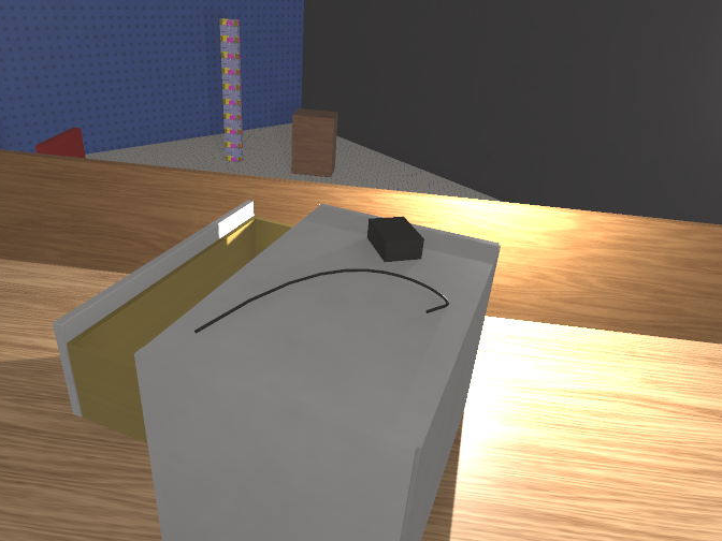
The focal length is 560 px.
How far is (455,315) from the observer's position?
2.136ft

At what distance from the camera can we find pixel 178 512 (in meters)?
0.64

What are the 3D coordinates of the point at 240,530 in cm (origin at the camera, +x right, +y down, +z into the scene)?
(-13.2, 28.4, 61.1)

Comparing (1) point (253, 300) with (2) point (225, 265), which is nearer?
(1) point (253, 300)

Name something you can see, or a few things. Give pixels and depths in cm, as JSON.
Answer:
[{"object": "block", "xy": [394, 238], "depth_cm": 74.5}]

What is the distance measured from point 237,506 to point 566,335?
0.82 m

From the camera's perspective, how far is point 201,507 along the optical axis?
2.032 ft

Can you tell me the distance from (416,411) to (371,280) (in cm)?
23.1

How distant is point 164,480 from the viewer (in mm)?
623

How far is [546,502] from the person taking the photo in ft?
2.66

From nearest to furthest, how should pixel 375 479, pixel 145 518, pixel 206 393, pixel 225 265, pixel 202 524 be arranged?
pixel 375 479 < pixel 206 393 < pixel 202 524 < pixel 145 518 < pixel 225 265

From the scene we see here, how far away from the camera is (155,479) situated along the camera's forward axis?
2.064ft

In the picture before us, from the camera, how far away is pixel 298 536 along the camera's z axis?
57.6 cm

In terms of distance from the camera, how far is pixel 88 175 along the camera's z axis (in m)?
1.27

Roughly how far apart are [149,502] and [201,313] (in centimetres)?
32.2

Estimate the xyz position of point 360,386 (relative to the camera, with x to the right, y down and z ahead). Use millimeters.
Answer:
(-1, 110, 530)

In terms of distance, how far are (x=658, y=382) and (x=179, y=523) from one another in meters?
0.88

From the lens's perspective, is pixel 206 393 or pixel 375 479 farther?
pixel 206 393
